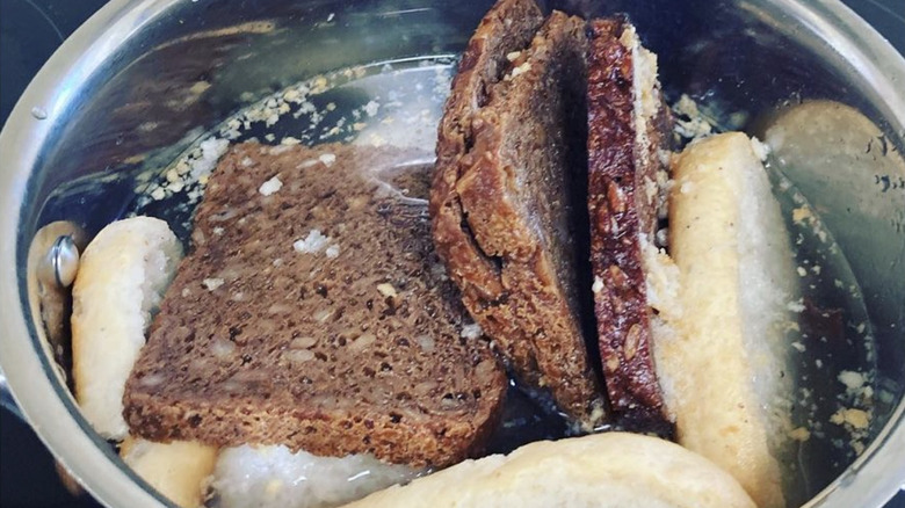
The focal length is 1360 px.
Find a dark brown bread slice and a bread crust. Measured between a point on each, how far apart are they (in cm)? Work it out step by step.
Dark brown bread slice: pixel (625, 217), depth ≈ 33.9 cm
Bread crust: pixel (522, 217), depth ≈ 32.6 cm
Difference in the image plane ≈ 2.6 cm
Depth difference = 33.9 - 32.6 = 1.3 cm
Total distance = √(difference in the image plane² + depth difference²) = √(2.6² + 1.3²) = 2.9 cm
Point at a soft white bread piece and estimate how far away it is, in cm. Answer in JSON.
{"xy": [116, 312], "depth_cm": 36.4}
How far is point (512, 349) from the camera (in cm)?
35.1
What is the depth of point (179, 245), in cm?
39.5
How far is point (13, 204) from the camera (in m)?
0.35
